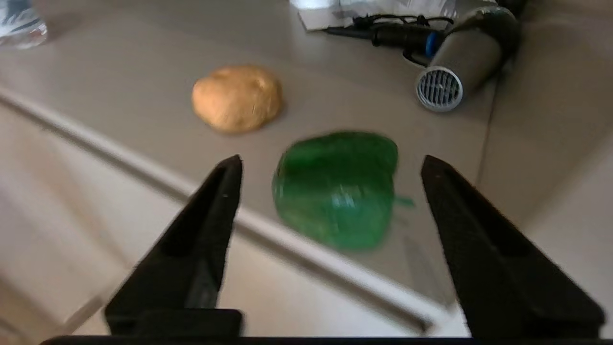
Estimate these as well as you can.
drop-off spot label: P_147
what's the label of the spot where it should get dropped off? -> P_147
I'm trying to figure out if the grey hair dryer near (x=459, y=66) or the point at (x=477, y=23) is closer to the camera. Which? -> The grey hair dryer near (x=459, y=66)
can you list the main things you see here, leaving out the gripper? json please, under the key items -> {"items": ["shiny green bell pepper", "round tan potato-like thing", "grey hair dryer", "black handheld thing with a cord", "clear object at the top left edge"]}
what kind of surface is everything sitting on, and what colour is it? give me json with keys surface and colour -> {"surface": "flat tabletop or counter", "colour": "grey"}
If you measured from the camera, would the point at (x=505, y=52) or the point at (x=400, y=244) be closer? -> The point at (x=400, y=244)
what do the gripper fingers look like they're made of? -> black plastic or rubber
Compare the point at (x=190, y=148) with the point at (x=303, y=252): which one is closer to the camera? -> The point at (x=303, y=252)
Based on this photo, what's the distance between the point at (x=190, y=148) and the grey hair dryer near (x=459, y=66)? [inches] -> About 9.8 inches
